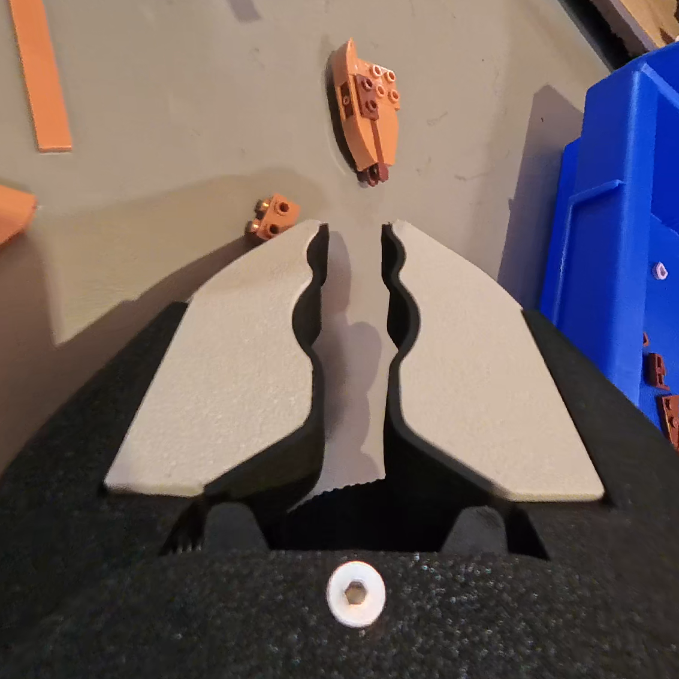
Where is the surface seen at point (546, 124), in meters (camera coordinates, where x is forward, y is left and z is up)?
(0.225, -0.105, 0.109)

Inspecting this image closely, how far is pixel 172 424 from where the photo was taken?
7.5 cm

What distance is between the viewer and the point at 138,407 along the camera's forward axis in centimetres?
7.8

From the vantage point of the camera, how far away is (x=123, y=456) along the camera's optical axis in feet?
0.23

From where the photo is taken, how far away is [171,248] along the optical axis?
0.457ft

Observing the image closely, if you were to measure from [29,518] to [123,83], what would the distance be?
12.2 centimetres

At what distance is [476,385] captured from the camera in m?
0.08

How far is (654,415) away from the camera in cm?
23.6

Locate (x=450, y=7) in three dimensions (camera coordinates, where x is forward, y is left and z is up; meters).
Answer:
(0.200, -0.051, 0.155)

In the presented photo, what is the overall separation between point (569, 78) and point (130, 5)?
0.720 feet

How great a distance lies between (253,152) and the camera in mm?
152

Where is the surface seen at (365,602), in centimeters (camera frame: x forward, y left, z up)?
(5.7, -0.3, -2.7)

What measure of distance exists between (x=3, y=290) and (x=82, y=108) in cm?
5.4

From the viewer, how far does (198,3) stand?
0.478ft

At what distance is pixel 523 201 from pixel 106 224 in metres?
0.17

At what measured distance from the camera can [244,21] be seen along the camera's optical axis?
0.502 ft

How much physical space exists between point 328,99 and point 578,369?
0.13 metres

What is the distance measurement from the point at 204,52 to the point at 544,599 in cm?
16.5
